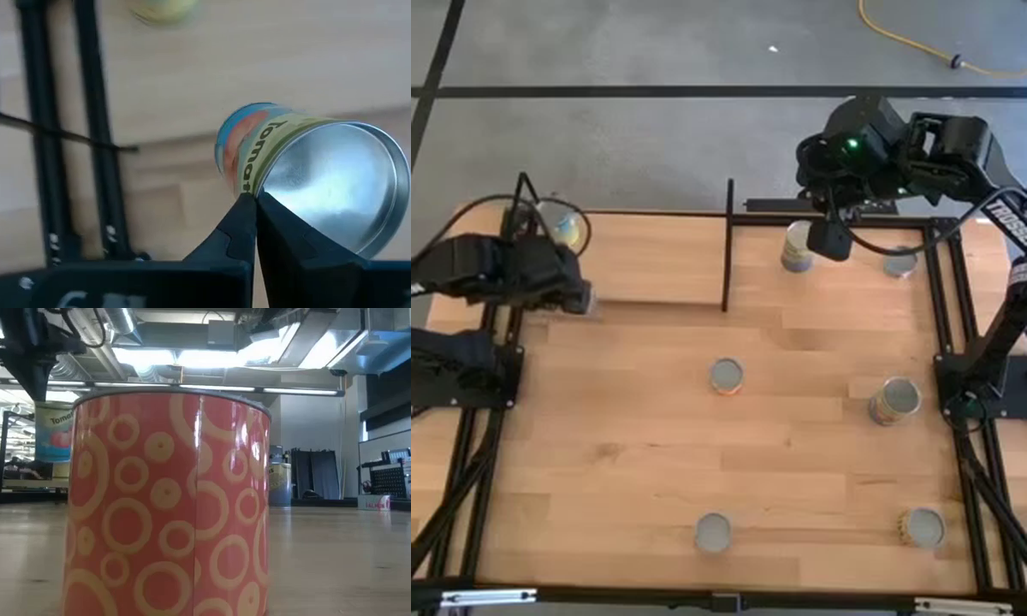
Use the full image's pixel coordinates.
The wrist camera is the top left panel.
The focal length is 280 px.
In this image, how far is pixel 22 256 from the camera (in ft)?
0.962

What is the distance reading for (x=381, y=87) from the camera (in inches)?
9.47

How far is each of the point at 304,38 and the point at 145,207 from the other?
0.226 metres

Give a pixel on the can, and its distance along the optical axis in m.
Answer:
(318,180), 0.123 m

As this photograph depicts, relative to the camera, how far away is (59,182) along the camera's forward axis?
0.922 ft

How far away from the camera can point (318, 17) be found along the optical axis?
0.248 m

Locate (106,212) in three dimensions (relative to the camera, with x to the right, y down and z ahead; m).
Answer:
(-0.096, 0.057, 0.274)

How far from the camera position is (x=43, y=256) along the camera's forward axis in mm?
291

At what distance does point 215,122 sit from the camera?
0.247 m

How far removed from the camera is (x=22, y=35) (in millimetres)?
294

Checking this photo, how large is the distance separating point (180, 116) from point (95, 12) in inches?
5.56

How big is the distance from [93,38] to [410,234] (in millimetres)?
381

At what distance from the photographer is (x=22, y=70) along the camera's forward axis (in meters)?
0.307

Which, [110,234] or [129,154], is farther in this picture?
[129,154]

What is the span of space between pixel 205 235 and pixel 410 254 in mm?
212

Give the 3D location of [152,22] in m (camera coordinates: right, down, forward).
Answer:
(-0.048, -0.120, 0.255)

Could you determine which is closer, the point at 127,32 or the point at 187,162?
the point at 127,32

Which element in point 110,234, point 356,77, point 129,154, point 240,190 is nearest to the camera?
point 240,190
